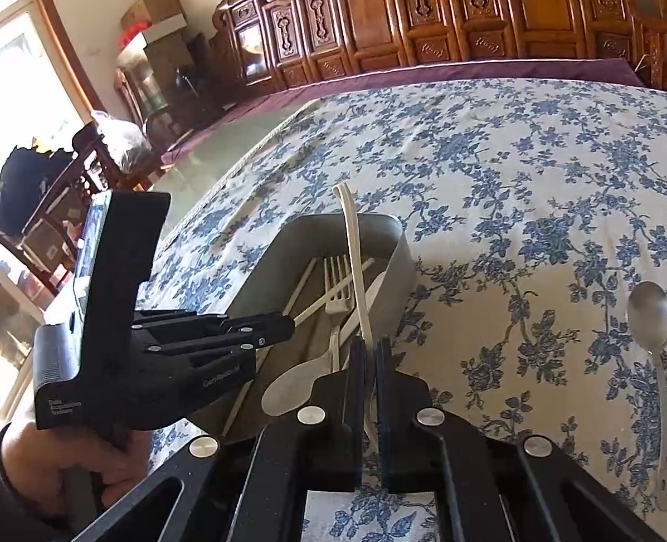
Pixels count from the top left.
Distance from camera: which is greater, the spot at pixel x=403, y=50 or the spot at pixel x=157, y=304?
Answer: spot at pixel x=403, y=50
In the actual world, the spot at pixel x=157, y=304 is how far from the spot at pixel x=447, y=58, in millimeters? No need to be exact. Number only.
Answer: 1272
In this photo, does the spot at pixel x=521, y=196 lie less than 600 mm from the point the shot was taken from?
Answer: yep
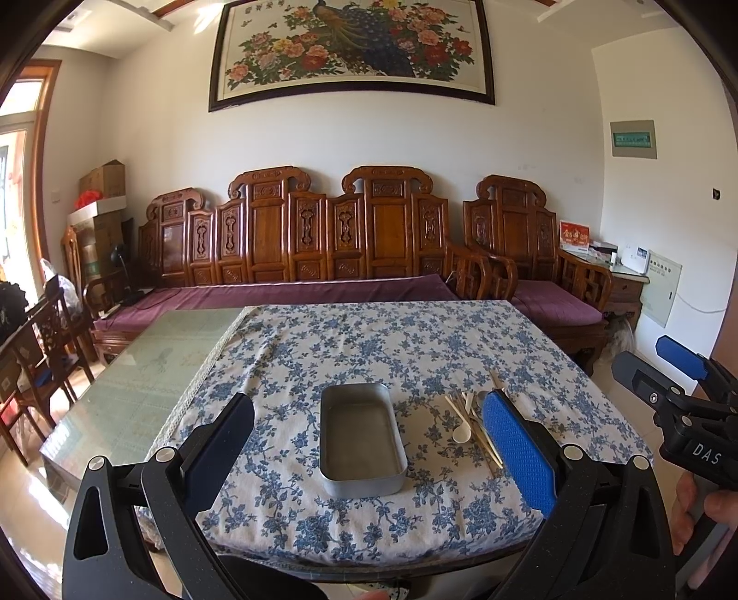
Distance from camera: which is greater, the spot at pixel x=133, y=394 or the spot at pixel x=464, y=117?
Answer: spot at pixel x=464, y=117
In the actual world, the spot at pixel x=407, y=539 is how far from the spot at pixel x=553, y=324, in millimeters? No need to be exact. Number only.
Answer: 1160
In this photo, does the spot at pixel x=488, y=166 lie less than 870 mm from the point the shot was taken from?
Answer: nope
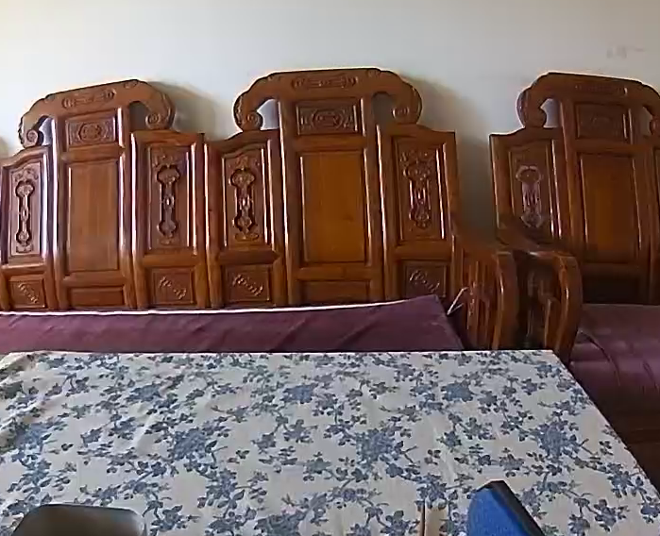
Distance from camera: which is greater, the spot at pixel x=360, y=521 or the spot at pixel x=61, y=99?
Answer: spot at pixel x=61, y=99
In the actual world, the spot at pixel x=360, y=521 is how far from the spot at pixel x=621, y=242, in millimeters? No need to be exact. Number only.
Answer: 1344
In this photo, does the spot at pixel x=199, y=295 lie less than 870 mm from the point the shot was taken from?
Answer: nope
